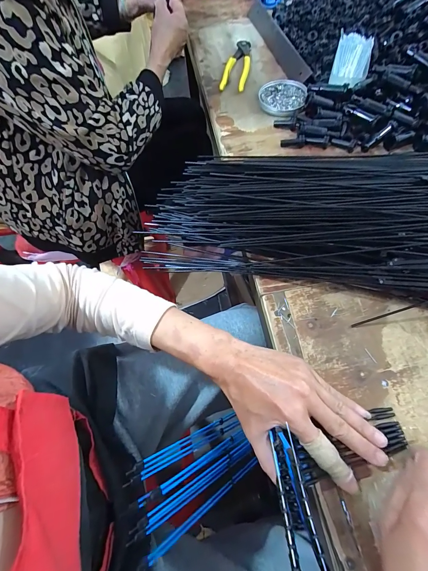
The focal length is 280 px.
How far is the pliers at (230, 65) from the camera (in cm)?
57.0
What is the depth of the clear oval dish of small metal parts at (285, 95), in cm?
52.1
